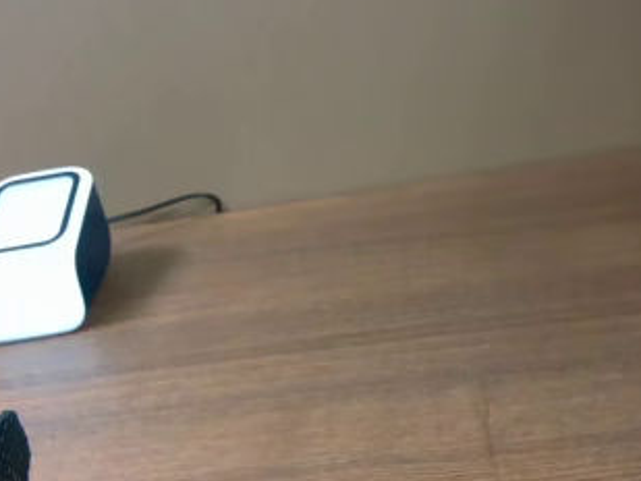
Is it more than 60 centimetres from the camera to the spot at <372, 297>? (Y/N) N
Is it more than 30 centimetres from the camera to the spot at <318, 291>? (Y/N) Y
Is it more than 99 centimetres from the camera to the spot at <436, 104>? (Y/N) N
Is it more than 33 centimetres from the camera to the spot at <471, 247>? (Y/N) Y
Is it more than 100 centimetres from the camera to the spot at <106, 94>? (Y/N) N
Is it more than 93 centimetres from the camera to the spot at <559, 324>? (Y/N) N
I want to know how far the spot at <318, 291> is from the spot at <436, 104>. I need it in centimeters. 21.0
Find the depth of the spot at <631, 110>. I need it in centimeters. 57.8
